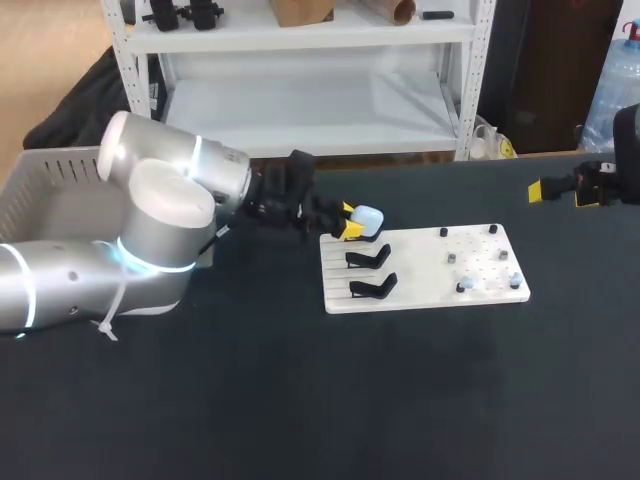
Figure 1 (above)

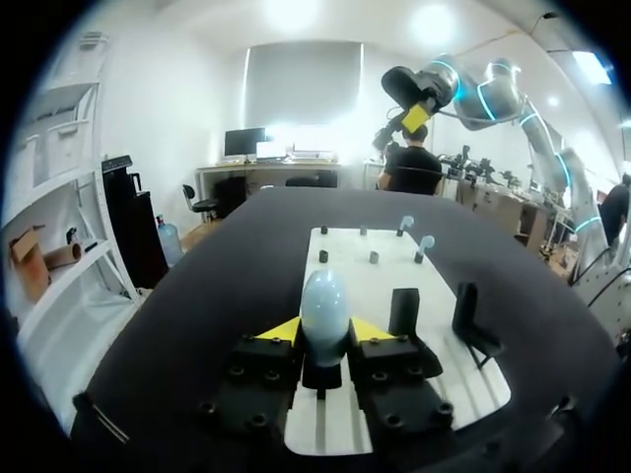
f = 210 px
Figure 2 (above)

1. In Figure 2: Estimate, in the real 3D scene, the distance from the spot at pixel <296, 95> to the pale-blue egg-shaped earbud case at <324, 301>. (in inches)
110.5 in
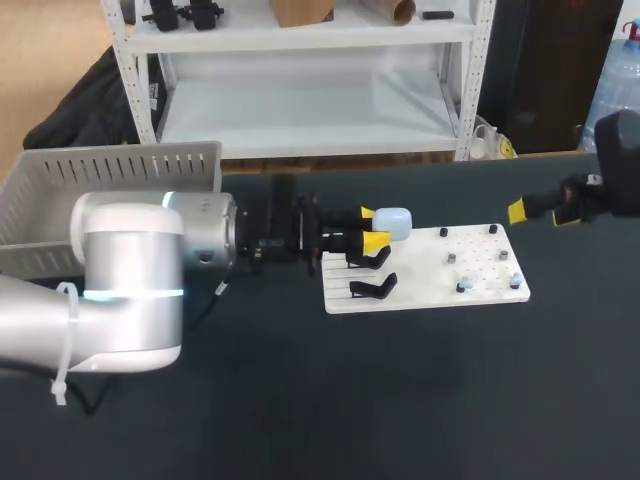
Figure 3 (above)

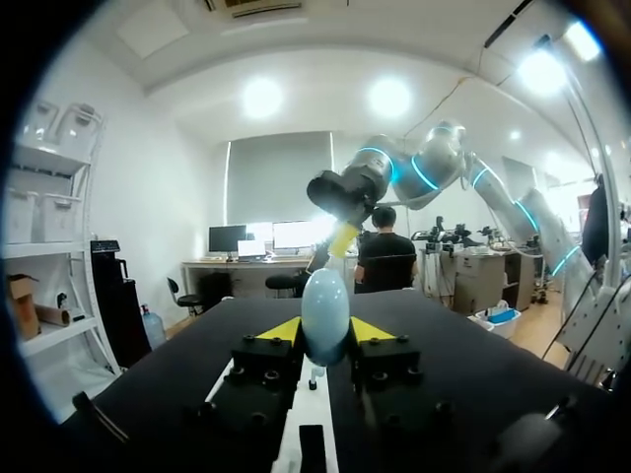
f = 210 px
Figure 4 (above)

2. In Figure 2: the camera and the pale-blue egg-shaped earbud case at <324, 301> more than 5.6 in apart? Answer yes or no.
No
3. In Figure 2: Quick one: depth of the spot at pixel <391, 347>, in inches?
3.0 in
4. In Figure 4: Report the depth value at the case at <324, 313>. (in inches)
3.9 in
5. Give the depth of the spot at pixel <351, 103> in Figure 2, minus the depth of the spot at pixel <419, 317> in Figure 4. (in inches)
69.0 in
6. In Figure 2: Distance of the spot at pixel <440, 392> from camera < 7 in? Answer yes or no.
Yes
